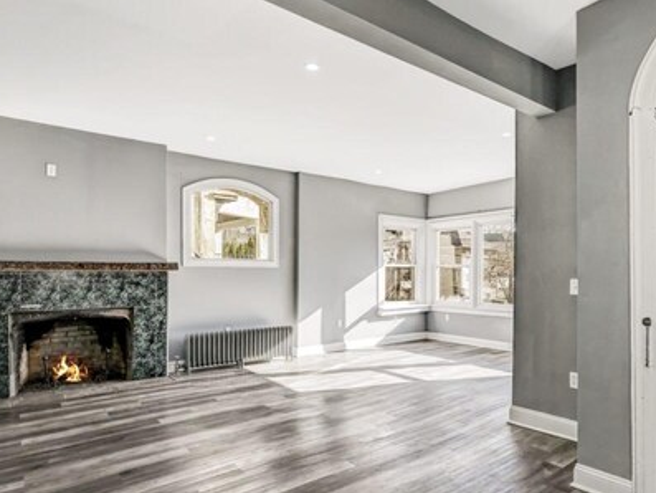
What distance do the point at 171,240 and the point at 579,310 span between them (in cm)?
495

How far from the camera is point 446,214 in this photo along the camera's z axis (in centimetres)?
815

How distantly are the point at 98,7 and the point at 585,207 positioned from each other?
122 inches

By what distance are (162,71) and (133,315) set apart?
289 centimetres

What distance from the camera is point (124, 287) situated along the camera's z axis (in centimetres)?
535

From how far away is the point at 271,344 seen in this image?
646 cm

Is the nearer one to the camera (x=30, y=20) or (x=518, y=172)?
(x=30, y=20)

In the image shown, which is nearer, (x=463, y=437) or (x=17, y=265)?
(x=463, y=437)

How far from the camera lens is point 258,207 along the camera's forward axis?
22.4ft

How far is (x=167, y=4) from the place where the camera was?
9.19 feet

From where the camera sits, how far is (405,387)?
4.81m

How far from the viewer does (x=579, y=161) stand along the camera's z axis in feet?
8.47

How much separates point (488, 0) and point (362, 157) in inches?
139

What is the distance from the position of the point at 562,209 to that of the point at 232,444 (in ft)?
10.2

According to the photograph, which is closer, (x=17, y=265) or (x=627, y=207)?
(x=627, y=207)

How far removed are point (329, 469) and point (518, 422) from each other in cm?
172

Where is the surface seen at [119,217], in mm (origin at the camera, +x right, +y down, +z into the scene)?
(-2399, -319, 5561)

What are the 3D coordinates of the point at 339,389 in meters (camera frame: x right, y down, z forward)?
(0.15, 1.57, 4.83)

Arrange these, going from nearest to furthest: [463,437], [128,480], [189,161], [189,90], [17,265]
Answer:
[128,480] → [463,437] → [189,90] → [17,265] → [189,161]

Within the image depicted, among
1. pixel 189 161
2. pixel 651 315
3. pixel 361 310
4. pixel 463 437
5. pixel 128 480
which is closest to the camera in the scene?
pixel 651 315

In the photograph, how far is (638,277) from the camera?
7.36ft

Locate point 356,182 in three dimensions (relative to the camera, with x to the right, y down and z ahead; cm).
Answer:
(51, -105, 762)

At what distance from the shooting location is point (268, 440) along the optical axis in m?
3.37
